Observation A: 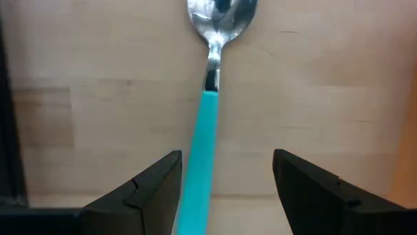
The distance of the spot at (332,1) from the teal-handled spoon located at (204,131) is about 11 centimeters.
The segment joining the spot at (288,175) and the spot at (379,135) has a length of 11 centimeters.
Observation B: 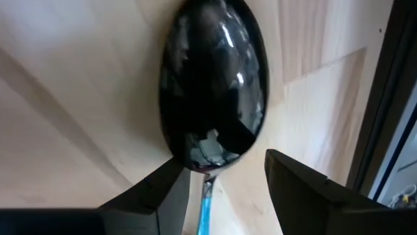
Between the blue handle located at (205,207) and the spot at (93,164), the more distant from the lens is the blue handle located at (205,207).
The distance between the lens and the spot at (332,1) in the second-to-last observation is 14 centimeters.
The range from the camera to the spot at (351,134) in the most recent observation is 15 centimeters.
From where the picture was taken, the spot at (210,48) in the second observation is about 7 centimeters away.
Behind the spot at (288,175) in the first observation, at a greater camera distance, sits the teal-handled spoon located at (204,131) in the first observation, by 6 centimeters.
